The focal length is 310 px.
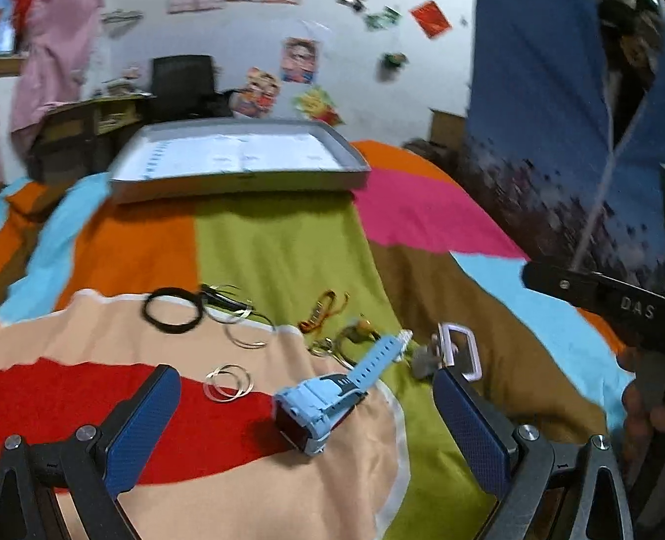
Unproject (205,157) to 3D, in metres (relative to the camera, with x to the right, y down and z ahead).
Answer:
(-0.189, -0.173, 0.412)

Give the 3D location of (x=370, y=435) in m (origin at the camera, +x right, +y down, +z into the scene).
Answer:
(0.029, 0.117, 0.193)

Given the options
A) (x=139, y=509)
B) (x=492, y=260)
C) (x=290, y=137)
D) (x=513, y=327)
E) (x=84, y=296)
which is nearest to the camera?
(x=139, y=509)

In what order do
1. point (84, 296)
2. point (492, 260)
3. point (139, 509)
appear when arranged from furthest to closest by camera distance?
point (492, 260) > point (84, 296) > point (139, 509)

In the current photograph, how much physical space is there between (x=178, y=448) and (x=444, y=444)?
0.18 metres

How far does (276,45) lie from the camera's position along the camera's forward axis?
1709 millimetres

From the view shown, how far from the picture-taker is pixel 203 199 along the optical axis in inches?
13.80

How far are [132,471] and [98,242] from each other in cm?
31.4

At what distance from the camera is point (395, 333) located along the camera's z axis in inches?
11.97

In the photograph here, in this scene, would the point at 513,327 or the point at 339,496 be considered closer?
the point at 339,496

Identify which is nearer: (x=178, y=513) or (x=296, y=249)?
(x=178, y=513)

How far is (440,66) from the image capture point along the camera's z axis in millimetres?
2117

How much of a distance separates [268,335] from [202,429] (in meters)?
0.11

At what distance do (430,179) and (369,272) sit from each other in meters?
0.28

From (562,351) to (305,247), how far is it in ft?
1.11

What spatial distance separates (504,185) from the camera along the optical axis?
1040 millimetres

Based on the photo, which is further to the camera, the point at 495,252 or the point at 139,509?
the point at 495,252

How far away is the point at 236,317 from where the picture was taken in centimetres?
26.6

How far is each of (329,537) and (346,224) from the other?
13.65 inches

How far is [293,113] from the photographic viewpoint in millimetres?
2042

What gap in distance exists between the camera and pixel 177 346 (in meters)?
0.22

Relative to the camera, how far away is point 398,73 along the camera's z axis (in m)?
2.07

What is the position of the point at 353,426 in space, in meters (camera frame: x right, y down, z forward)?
(0.016, 0.108, 0.191)
